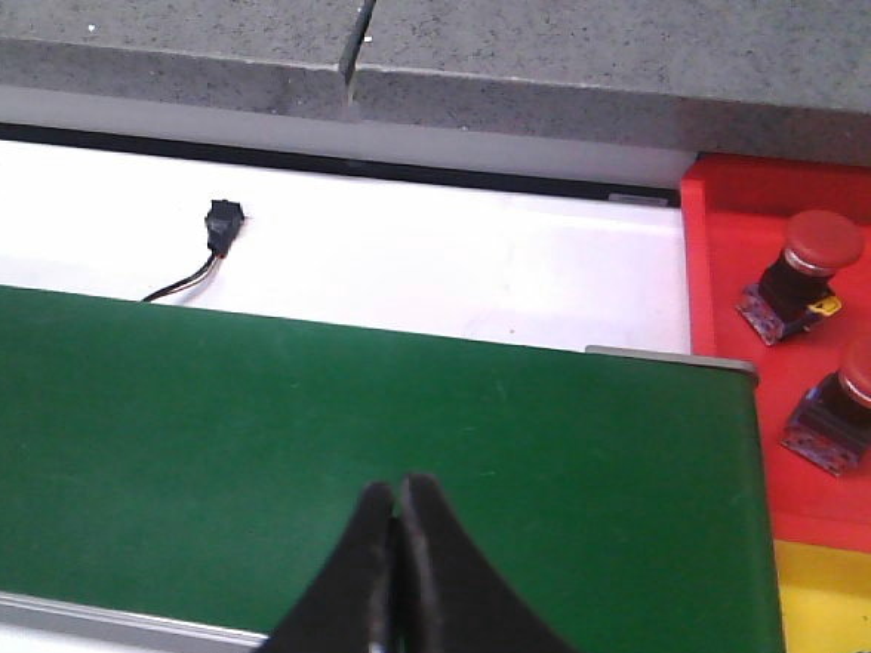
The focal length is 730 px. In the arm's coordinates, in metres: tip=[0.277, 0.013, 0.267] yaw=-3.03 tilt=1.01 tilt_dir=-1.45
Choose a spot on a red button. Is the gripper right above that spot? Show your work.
Red button: at (822, 237)
Spot straight below the gripper: below the picture
Error right in the picture ≈ 0.211 m
Error up in the picture ≈ 0.222 m
Picture right, in the arm's axes = (cos(yaw), sin(yaw)) = (cos(-3.03), sin(-3.03)) = (-0.994, -0.111)
Picture up, in the arm's axes = (-sin(yaw), cos(yaw)) = (0.111, -0.994)
Move = error right × picture right + error up × picture up = 0.211 × (-0.994, -0.111) + 0.222 × (0.111, -0.994) = (-0.185, -0.244) m
Target = tip + move = (0.277, 0.013) + (-0.185, -0.244) = (0.092, -0.231) m
Distance to move = √((-0.185)² + (-0.244)²) = 0.306 m
Lined up (within 0.02 m)? 0.306 ≥ 0.02, so no
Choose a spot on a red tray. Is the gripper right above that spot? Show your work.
Red tray: at (741, 200)
Spot straight below the gripper: below the picture
Error right in the picture ≈ 0.215 m
Error up in the picture ≈ 0.312 m
Picture right, in the arm's axes = (cos(yaw), sin(yaw)) = (cos(-3.03), sin(-3.03)) = (-0.994, -0.111)
Picture up, in the arm's axes = (-sin(yaw), cos(yaw)) = (0.111, -0.994)
Move = error right × picture right + error up × picture up = 0.215 × (-0.994, -0.111) + 0.312 × (0.111, -0.994) = (-0.179, -0.334) m
Target = tip + move = (0.277, 0.013) + (-0.179, -0.334) = (0.098, -0.321) m
Distance to move = √((-0.179)² + (-0.334)²) = 0.379 m
Lined up (within 0.02 m)? 0.379 ≥ 0.02, so no
